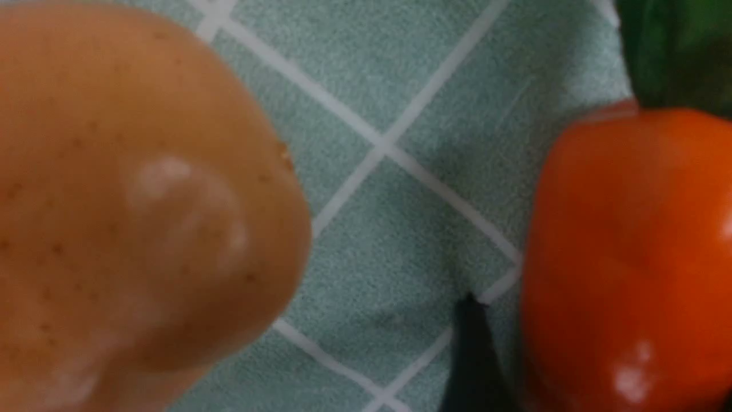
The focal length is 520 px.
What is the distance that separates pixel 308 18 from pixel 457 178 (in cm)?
4.1

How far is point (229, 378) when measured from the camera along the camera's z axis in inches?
4.64

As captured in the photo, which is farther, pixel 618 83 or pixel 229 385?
pixel 229 385

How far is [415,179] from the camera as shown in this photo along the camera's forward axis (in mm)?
103

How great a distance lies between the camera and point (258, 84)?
97mm

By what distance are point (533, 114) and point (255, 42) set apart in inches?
2.12

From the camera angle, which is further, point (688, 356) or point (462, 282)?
point (462, 282)

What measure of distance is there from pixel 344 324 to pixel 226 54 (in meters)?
0.060

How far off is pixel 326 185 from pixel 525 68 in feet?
0.143

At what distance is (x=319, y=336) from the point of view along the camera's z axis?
114 mm

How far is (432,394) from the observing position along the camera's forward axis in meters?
0.121

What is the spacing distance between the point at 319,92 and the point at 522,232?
0.050 meters

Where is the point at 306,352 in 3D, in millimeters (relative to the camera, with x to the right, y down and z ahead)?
(-16, 30, 116)

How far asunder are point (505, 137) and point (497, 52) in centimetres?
1.6

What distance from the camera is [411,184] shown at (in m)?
0.104

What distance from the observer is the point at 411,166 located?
0.336 feet

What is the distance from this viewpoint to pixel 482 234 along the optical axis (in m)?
0.107

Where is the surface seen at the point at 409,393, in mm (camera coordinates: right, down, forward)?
(7, 41, 121)

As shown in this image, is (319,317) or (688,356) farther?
(319,317)

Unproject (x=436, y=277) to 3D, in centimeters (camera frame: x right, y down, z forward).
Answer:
(1.3, 1.3, 11.0)

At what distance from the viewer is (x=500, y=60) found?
0.096 metres
